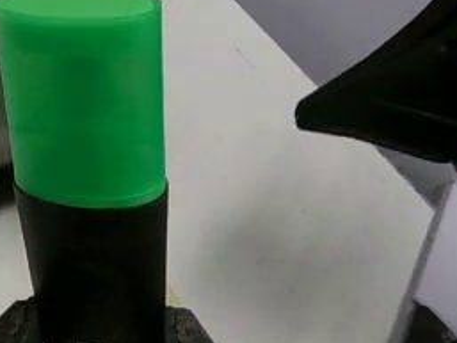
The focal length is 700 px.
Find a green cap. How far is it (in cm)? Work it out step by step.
Pixel: (80, 45)
Endpoints: (6, 98), (163, 93)
Size in the image = √((163 − 6)² + (98 − 93)²) = 157 px
Real size ≈ 2.5 cm
Distance = focal length × real size / size in the image = 700 × 2.5 / 157 = 11.1 cm
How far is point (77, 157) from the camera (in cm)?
11.3
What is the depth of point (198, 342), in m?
0.118
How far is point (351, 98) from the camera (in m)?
0.348
